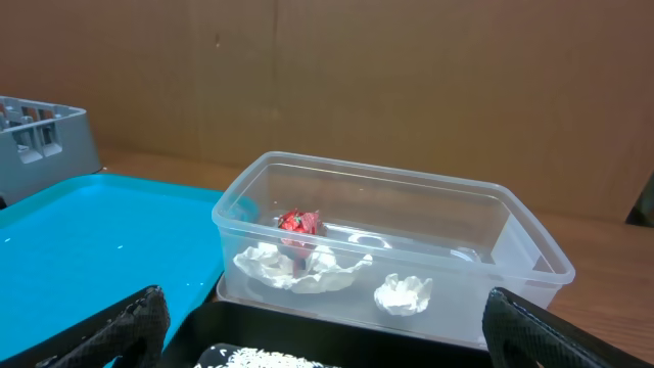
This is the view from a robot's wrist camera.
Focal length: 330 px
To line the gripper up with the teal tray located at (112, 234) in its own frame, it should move 266 millimeters left and 159 millimeters down.
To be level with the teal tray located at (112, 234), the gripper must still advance 273 millimeters.
